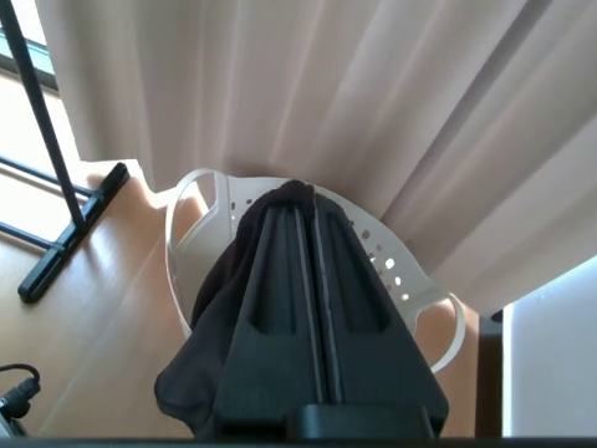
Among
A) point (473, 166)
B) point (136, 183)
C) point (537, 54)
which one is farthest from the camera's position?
point (136, 183)

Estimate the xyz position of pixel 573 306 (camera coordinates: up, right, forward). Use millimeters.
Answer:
(-157, 520, 784)

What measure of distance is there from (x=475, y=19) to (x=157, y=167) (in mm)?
704

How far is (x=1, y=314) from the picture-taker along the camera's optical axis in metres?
0.774

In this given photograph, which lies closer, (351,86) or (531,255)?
(351,86)

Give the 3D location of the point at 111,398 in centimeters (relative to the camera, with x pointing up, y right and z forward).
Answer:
(-33.7, -36.1, 74.8)

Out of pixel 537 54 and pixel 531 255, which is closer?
pixel 537 54

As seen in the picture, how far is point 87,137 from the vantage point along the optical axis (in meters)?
0.929

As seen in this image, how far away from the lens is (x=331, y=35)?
2.010 feet

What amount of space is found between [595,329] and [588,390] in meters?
0.105

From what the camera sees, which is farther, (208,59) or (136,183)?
(136,183)

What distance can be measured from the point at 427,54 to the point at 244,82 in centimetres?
29.8

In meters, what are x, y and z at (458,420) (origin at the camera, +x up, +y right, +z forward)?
(-0.440, 0.358, 0.915)

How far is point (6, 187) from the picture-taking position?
929mm

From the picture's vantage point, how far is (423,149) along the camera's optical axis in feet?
2.145

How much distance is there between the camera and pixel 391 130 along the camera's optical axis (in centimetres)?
67.6

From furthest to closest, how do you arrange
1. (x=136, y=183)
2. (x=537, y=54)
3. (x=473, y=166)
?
(x=136, y=183)
(x=473, y=166)
(x=537, y=54)

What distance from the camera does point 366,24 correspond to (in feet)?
1.749

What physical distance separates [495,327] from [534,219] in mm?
341

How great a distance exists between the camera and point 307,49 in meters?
0.678

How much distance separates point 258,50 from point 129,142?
1.622 feet

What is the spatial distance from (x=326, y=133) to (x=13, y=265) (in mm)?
727

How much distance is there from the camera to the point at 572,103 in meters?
0.590
